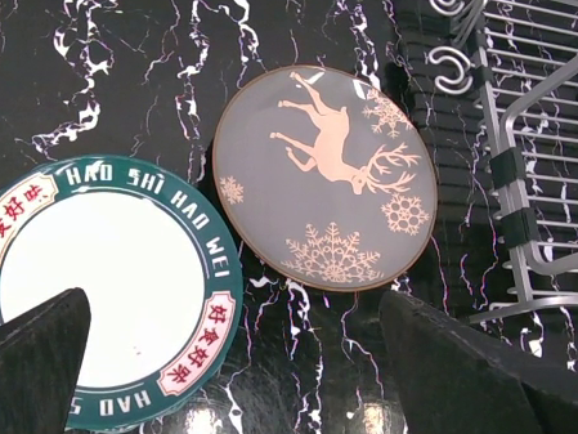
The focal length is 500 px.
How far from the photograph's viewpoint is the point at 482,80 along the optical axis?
498 mm

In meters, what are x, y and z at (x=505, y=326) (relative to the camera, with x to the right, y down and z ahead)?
(0.207, 0.106, 0.496)

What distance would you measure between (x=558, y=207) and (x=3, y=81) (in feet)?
1.858

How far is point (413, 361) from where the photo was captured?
126 mm

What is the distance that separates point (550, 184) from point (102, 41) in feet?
1.610

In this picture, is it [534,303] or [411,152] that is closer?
[534,303]

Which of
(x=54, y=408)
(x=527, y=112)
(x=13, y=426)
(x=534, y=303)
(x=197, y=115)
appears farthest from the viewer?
(x=527, y=112)

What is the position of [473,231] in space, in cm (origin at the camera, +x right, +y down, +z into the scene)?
(18.4, 1.5, 52.1)

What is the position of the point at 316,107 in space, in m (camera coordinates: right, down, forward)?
(0.024, -0.102, 0.477)

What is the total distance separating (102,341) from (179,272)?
0.077 m

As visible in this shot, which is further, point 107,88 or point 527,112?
point 527,112

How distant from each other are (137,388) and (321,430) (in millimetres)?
154

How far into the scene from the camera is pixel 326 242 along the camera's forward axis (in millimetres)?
435

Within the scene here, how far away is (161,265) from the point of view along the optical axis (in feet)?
1.247

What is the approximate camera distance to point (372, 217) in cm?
46.2

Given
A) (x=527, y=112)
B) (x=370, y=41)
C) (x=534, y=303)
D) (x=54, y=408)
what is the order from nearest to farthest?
1. (x=54, y=408)
2. (x=534, y=303)
3. (x=370, y=41)
4. (x=527, y=112)

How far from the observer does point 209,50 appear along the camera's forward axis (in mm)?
483

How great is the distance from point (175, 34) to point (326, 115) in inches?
6.39

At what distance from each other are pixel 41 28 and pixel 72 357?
0.397m

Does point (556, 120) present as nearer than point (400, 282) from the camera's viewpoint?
No

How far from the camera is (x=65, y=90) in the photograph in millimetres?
418

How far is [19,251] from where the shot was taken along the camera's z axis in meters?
0.344

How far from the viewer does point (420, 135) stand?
1.764 feet
